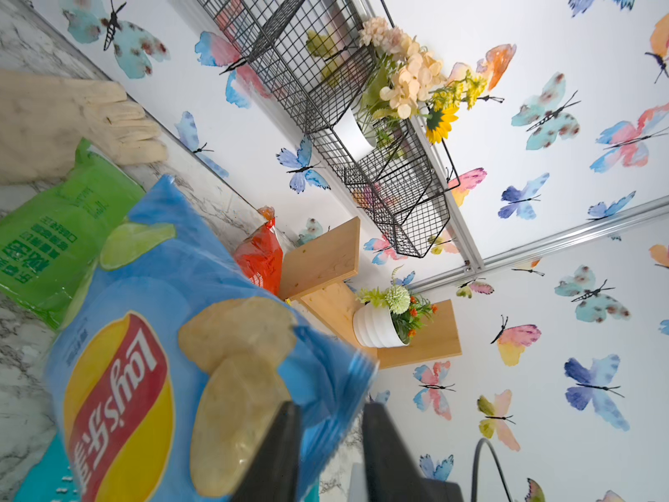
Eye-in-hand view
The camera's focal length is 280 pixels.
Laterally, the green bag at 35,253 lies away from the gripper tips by 11 in to the left.
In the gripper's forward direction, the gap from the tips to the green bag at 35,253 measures 7 in.
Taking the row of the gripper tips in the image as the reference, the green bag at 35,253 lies above it.
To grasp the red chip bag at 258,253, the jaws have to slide left.
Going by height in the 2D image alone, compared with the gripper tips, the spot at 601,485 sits lower.
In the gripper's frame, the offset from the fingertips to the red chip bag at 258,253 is 5 in to the left, 5 in down and 15 in forward.
